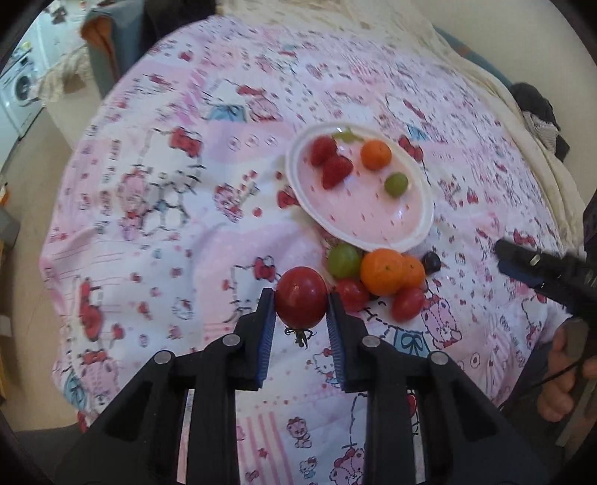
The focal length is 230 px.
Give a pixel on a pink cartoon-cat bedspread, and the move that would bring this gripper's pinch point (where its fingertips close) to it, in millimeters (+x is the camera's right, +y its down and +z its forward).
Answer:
[167, 209], offset (-136, -65, 76)

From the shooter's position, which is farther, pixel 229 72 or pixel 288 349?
pixel 229 72

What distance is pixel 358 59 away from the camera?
0.43 m

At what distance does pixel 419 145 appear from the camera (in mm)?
326

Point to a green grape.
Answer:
(344, 260)

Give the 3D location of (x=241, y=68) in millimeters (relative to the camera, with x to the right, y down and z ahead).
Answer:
(-106, -310, 323)

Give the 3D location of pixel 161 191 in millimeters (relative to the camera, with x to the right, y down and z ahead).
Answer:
(-144, -49, 204)

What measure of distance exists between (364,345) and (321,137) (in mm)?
253

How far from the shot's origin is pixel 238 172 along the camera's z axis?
0.24 meters

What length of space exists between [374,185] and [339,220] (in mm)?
86

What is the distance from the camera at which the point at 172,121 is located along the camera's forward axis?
0.22 m

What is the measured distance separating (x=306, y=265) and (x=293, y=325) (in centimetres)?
10.3

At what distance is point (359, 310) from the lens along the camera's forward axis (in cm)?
20.3

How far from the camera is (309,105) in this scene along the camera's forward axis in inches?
12.33

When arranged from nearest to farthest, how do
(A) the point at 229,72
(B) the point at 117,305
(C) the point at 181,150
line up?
(B) the point at 117,305 < (C) the point at 181,150 < (A) the point at 229,72

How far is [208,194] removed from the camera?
0.750 feet

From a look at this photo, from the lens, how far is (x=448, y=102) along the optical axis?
0.46m

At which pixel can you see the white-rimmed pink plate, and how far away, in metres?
(422,194), 0.279 metres

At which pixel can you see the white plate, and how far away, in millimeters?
(422, 220), 259 millimeters

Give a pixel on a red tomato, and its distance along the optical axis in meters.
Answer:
(300, 296), 0.110 meters

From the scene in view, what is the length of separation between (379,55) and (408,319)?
0.70m

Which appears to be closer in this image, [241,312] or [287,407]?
[287,407]
